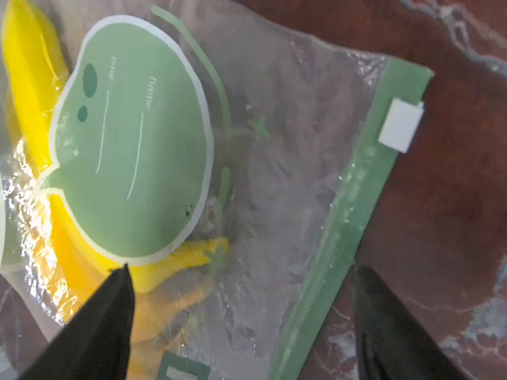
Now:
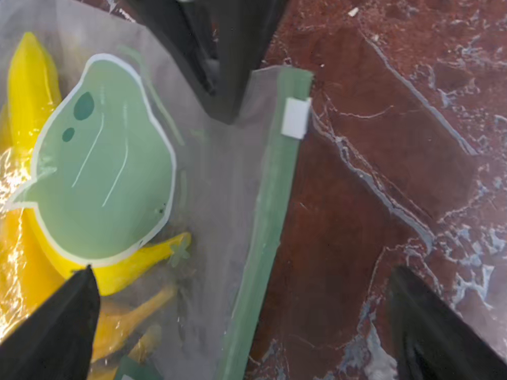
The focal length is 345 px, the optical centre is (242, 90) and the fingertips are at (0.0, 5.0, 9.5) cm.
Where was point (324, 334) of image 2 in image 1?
[440, 293]
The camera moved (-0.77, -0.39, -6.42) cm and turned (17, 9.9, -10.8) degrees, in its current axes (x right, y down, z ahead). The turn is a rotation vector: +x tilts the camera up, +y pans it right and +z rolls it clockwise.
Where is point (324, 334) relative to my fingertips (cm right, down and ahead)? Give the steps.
Match in image 1: (440, 293)
Lens distortion: small
With the camera's turn undone = (440, 293) rotated by (-17, -9.9, 10.8) degrees = (351, 477)
Parallax in y = 477 - 334 = 143 px
Pixels from centre = 477 - 90 = 387 px
Depth = (focal length × move down - pixels from centre × move ahead) / parallax = (345 × (-0.39) - 387 × (-6.42)) / 143 = (-134.55 - (-2484.54)) / 143 = 2349.99 / 143 = 16.4 cm
Right of the camera ≈ 3.9 cm
Down from the camera ≈ 10.9 cm
Offset = (right, down, depth) - fingertips = (3.9, 10.9, 16.4) - (0.0, 5.0, 9.5) = (3.9, 5.9, 6.9) cm
Between the fingers? no
